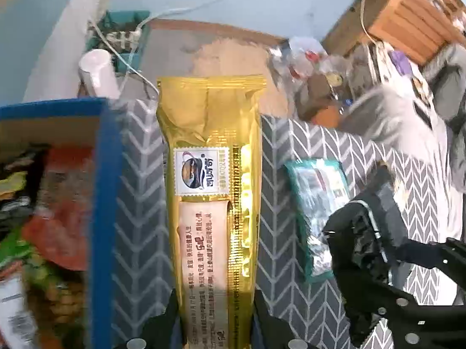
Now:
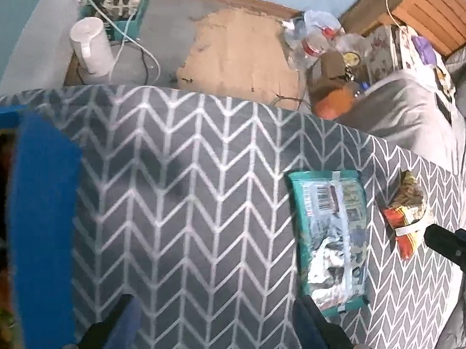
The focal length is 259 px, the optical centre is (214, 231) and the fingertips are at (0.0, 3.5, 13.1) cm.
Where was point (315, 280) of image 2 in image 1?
[313, 244]
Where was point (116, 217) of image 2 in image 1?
[153, 198]
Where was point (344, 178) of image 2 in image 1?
[327, 166]
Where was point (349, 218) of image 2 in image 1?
[335, 196]
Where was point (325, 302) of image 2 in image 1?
[323, 264]
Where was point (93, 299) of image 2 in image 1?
[130, 266]
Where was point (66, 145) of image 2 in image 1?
[118, 138]
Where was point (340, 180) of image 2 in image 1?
[325, 167]
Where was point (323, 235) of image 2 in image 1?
[315, 207]
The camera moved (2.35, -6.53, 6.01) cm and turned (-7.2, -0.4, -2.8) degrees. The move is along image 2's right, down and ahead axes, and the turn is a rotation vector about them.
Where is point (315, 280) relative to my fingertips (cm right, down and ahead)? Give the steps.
Same point in image 1: (313, 244)
Lens distortion: small
With the camera's turn undone = (313, 244) rotated by (7.2, 0.4, 2.8) degrees = (315, 216)
Disparity in y = 216 - 280 = -64 px
Pixels from centre = 216 - 231 = -15 px
Depth = (focal length · move down - pixels from centre · move ahead) / disparity = (259 · (-6.53) - (-15) · 6.01) / (-64) = (-1691.27 - (-90.15)) / (-64) = -1601.12 / (-64) = 25.0 cm
Right of the camera ≈ 10.5 cm
Down from the camera ≈ 5.1 cm
Offset = (right, down, depth) - fingertips = (10.5, 5.1, 25.0) - (0.0, 3.5, 13.1) = (10.5, 1.6, 11.9) cm
Would the fingertips close on that exact spot? no
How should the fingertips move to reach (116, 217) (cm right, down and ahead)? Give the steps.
Same point in image 1: (153, 198)
Lens distortion: small
With the camera's turn undone = (153, 198) rotated by (7.2, 0.4, 2.8) degrees = (156, 161)
Disparity in y = 161 - 217 = -56 px
Pixels from centre = 161 - 231 = -70 px
Depth = (focal length · move down - pixels from centre · move ahead) / disparity = (259 · (-6.53) - (-70) · 6.01) / (-56) = (-1691.27 - (-420.7)) / (-56) = -1270.57 / (-56) = 22.7 cm
Right of the camera ≈ -9.0 cm
Down from the camera ≈ -1.3 cm
Offset = (right, down, depth) - fingertips = (-9.0, -1.3, 22.7) - (0.0, 3.5, 13.1) = (-9.0, -4.8, 9.6) cm
Would the fingertips close on that exact spot? no
